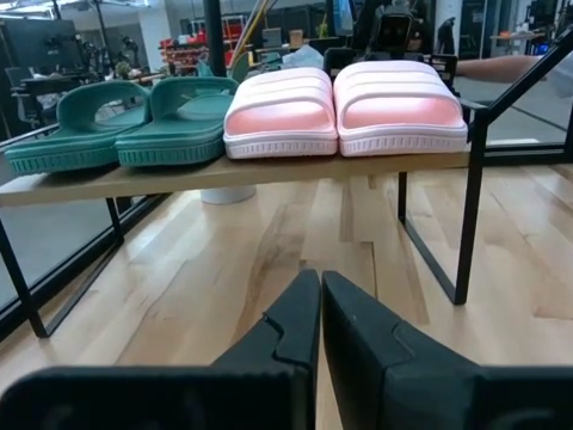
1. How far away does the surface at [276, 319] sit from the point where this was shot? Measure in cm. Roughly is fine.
7cm
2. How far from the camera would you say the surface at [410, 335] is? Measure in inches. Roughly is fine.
3in
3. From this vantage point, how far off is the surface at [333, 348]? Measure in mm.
87mm
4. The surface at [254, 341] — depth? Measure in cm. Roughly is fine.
7cm
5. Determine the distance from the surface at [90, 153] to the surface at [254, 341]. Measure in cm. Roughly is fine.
42cm
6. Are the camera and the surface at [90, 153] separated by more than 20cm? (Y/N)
Y
